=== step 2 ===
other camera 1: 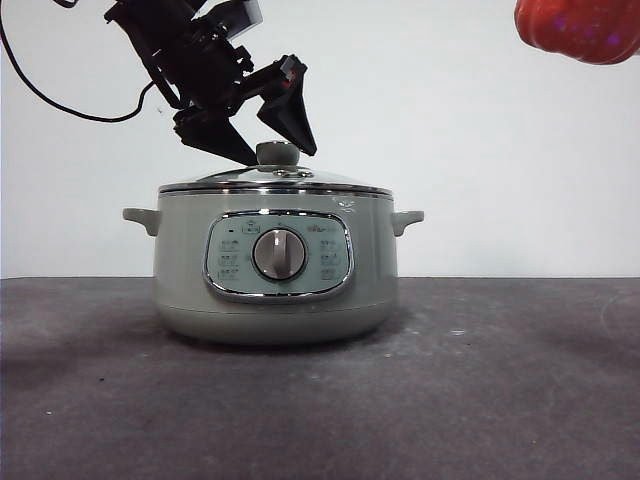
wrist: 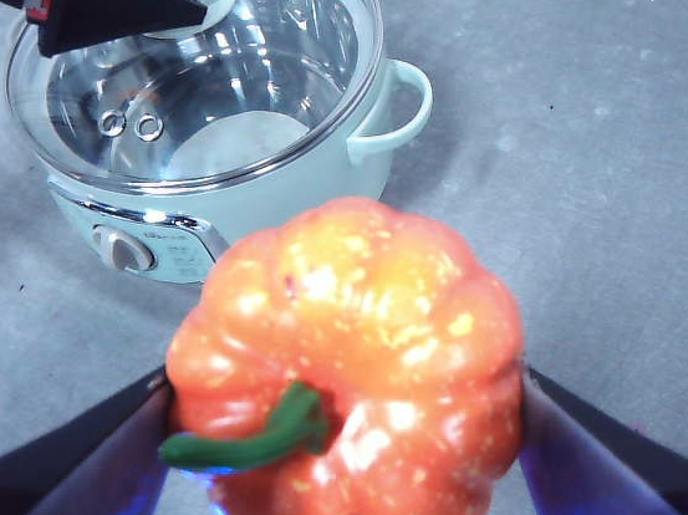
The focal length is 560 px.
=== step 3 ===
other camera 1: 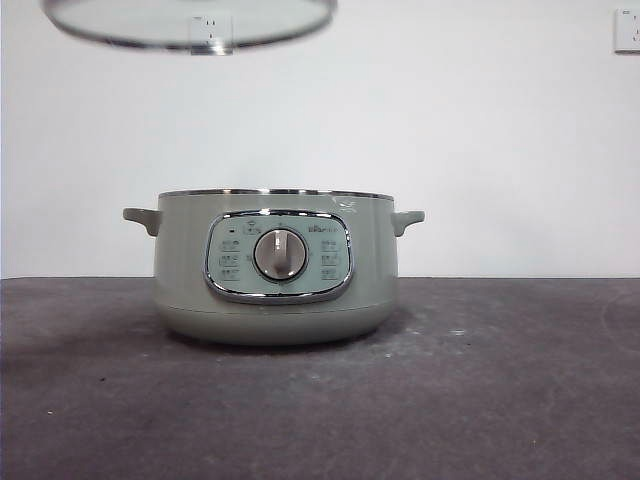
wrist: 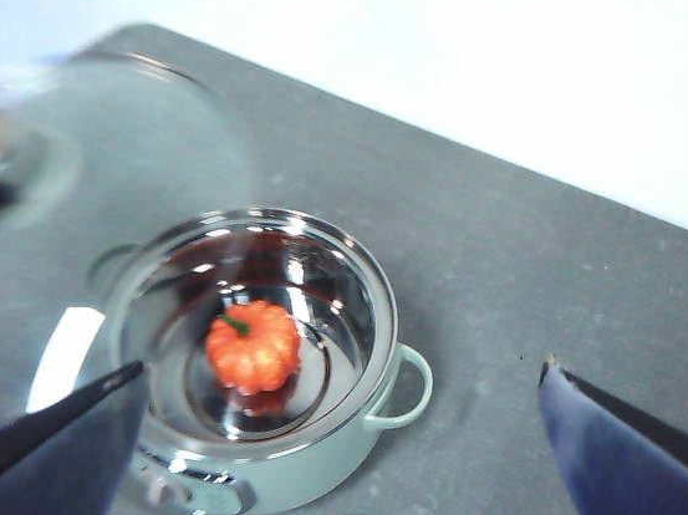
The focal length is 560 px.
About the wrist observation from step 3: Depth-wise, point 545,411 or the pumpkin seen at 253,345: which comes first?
I'd say point 545,411.
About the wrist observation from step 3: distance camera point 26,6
It's 1013 millimetres away.
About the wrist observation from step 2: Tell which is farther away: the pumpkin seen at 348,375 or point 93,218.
It's point 93,218.
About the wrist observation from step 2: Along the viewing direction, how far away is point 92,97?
Maybe 424 millimetres.
